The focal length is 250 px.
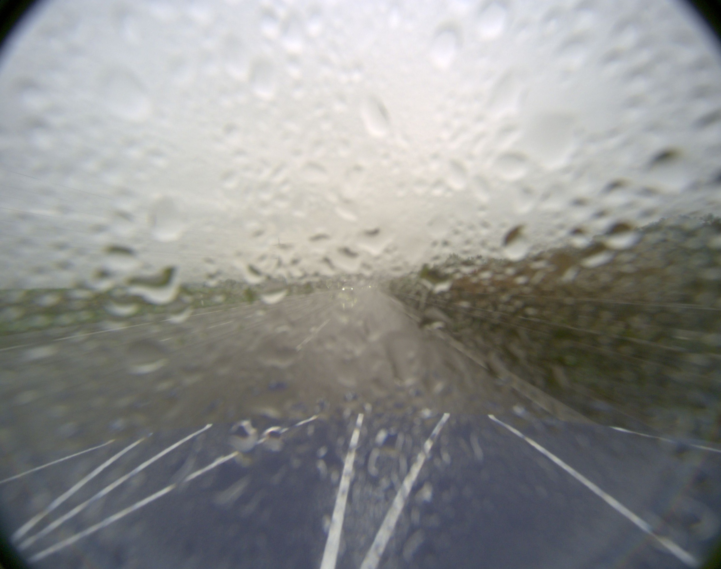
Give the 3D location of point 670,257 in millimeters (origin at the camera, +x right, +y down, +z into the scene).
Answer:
(28727, -2819, 23554)

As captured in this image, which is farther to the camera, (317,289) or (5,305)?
(317,289)

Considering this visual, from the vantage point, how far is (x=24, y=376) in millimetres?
5120

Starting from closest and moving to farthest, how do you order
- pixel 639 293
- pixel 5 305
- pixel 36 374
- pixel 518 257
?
pixel 639 293
pixel 36 374
pixel 5 305
pixel 518 257

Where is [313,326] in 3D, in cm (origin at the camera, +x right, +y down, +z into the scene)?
(-199, 160, 1037)

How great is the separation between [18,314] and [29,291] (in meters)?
4.13

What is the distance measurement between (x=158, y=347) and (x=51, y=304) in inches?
527

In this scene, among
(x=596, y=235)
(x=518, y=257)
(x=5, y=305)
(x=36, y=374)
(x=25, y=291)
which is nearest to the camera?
(x=36, y=374)

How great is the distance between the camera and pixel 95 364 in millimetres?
5691

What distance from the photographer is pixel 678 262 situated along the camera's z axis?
22.4 metres

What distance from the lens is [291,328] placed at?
1005cm

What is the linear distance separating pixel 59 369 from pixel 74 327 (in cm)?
960

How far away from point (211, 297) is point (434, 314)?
2565cm

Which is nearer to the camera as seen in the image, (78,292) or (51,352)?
(51,352)

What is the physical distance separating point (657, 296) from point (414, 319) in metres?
8.37

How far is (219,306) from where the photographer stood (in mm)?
23812

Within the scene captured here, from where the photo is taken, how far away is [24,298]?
13.9 m

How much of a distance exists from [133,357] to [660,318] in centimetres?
1001

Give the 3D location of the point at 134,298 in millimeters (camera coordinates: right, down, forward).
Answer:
(-17154, 865, 19129)

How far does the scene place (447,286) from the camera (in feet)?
41.5

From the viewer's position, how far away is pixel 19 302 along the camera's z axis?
13.4 metres

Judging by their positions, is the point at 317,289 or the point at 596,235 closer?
the point at 596,235

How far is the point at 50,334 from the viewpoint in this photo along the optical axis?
10.5 meters
